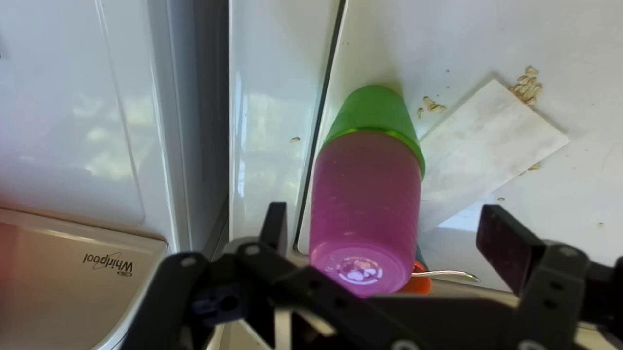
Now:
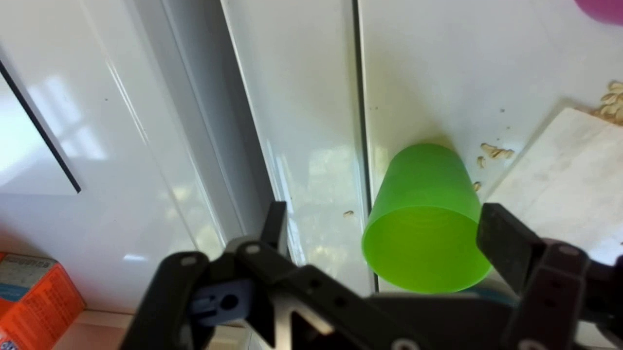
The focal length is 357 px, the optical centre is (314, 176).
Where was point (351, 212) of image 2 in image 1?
[298, 138]
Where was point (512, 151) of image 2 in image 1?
[445, 108]
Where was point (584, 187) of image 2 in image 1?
[487, 149]
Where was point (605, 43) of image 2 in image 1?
[533, 34]
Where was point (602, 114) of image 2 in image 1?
[515, 91]
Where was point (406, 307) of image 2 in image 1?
on the gripper
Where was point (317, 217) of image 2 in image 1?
[266, 138]
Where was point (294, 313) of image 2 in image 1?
on the gripper
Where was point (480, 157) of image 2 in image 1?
[420, 108]
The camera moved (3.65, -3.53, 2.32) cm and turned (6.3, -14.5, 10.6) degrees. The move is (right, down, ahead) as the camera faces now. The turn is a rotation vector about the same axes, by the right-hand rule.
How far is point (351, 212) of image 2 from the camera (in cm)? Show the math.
In image 1: (298, 138)
Lens distortion: small
With the camera's turn undone = (298, 138) rotated by (-6.3, 14.5, -10.6) degrees = (386, 172)
Shift in y = 172 - 212 = -40 px
Pixels from centre = 172 - 176 = -4 px
Depth = (focal length * move down - pixels from centre * move ahead) / shift = (357 * (-3.53) - (-4) * 2.32) / (-40) = (-1260.21 - (-9.28)) / (-40) = -1250.93 / (-40) = 31.3 cm
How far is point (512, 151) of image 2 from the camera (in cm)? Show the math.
In image 1: (445, 108)
Lens distortion: small
With the camera's turn undone = (445, 108) rotated by (-6.3, 14.5, -10.6) degrees = (542, 107)
Shift in y = 107 - 151 = -44 px
Pixels from centre = 107 - 176 = -69 px
Depth = (focal length * move down - pixels from centre * move ahead) / shift = (357 * (-3.53) - (-69) * 2.32) / (-44) = (-1260.21 - (-160.08)) / (-44) = -1100.13 / (-44) = 25.0 cm
